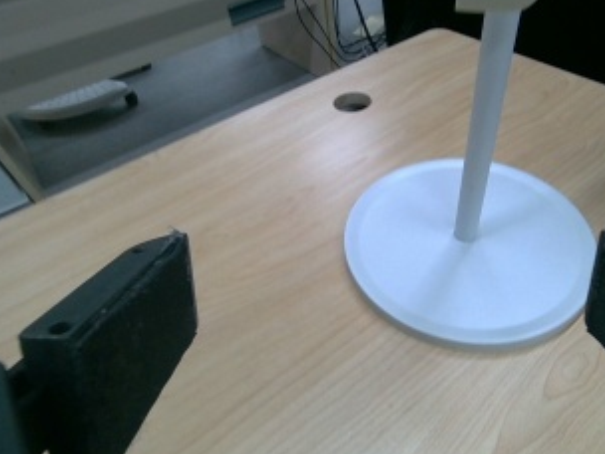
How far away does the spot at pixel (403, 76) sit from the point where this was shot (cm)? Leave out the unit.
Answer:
58.1
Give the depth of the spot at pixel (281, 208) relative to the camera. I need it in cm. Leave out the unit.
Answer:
43.1
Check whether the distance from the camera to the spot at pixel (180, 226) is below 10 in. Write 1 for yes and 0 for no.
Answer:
0
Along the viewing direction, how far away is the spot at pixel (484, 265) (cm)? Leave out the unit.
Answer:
33.5
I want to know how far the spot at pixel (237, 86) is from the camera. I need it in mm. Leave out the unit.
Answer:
1932
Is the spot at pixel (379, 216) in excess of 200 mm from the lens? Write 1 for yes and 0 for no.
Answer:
1
